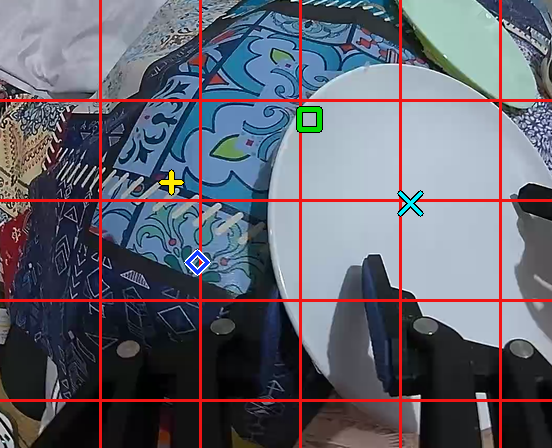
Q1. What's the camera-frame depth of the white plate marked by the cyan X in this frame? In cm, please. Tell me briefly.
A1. Maybe 14.2 centimeters.

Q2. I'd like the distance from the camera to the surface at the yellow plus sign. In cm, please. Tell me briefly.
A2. 13.8 centimeters.

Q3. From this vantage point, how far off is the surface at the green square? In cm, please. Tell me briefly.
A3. Its depth is about 12.8 centimeters.

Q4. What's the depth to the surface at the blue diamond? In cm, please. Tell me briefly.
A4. Depth: 12.6 centimeters.

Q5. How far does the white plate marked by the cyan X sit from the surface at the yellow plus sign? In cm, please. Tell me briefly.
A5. Around 11.1 centimeters, point to point.

